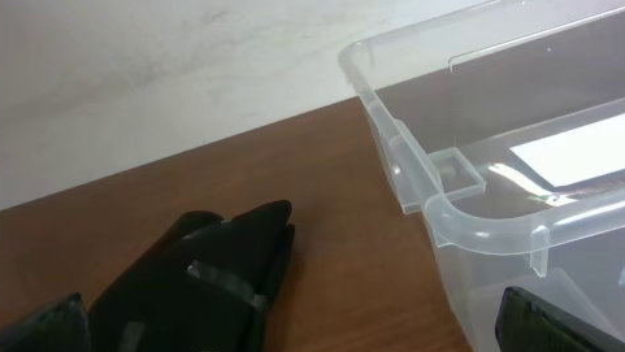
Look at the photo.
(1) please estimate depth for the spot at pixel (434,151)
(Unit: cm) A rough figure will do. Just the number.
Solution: 43
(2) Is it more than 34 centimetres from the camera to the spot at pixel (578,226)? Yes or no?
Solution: no
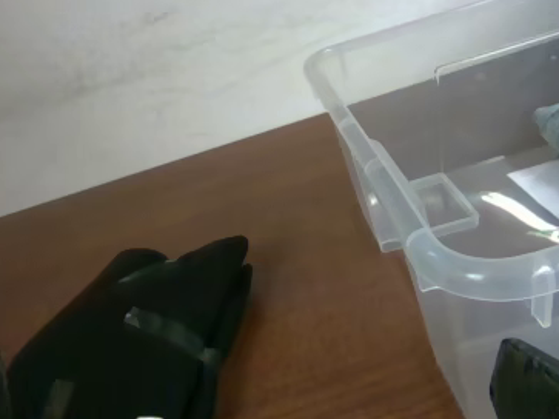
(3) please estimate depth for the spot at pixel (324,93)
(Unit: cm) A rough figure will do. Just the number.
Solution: 30
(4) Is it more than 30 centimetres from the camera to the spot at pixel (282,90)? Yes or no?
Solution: yes
